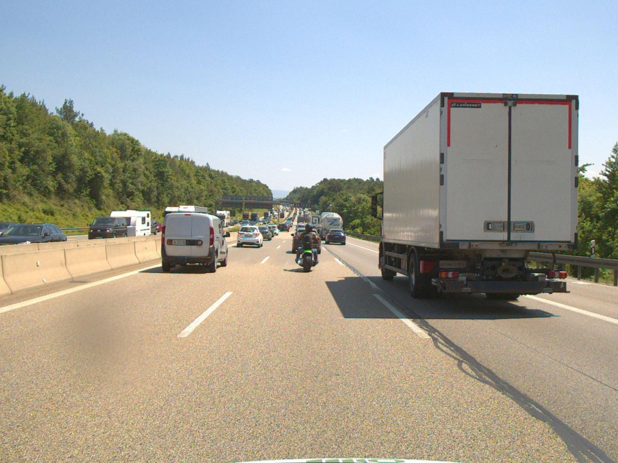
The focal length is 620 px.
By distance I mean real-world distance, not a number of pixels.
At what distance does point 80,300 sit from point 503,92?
29.4 ft

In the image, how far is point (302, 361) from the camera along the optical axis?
7207mm

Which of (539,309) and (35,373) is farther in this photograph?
(539,309)

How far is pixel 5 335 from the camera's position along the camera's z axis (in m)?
8.68

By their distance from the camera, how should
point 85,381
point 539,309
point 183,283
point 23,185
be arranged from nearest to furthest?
point 85,381 → point 539,309 → point 183,283 → point 23,185

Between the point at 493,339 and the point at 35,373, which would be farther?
the point at 493,339

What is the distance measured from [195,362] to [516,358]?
12.5ft

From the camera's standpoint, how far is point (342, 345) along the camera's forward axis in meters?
8.18

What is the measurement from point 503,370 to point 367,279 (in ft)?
40.5

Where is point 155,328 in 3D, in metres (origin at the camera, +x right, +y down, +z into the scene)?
(-2.30, 1.38, 9.40)

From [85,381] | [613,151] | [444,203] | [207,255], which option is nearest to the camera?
[85,381]

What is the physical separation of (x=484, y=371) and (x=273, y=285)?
33.0 ft

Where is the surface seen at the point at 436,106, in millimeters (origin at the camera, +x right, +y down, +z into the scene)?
(2439, -2284, 11879)

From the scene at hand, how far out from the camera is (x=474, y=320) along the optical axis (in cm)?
1052

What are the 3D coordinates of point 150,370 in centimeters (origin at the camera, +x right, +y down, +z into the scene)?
(-167, 139, 658)

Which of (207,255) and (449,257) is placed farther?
(207,255)

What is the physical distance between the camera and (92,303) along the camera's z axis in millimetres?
12140

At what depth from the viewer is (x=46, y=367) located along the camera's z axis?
21.8 ft

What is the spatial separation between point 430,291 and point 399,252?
11.7ft

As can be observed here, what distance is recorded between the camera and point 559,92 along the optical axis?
10875 millimetres

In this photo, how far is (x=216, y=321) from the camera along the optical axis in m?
10.0

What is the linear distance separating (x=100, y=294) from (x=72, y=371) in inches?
293

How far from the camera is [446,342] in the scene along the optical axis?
841 cm
